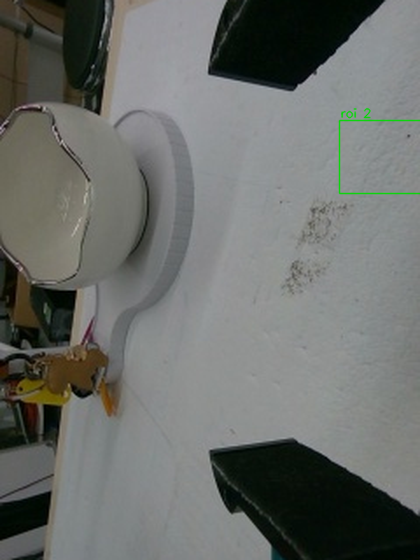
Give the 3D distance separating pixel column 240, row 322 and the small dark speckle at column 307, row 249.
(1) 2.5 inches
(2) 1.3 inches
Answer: 1
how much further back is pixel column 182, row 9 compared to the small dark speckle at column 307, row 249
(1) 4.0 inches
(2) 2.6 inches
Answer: 1
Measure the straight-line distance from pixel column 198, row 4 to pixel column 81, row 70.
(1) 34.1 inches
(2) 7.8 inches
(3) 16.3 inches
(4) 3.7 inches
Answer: 1
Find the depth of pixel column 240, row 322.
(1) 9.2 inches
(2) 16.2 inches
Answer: 1
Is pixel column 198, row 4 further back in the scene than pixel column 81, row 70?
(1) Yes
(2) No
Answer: 2
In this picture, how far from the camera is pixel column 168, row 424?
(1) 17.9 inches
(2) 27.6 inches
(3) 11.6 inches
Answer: 3
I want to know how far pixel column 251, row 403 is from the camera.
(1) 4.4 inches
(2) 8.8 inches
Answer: 2
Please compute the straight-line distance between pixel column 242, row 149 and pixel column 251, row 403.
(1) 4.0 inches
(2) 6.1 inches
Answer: 2
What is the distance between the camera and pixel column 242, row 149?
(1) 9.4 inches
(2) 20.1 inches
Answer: 1
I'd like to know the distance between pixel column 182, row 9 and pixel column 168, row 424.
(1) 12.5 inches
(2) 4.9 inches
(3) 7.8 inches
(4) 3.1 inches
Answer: 1
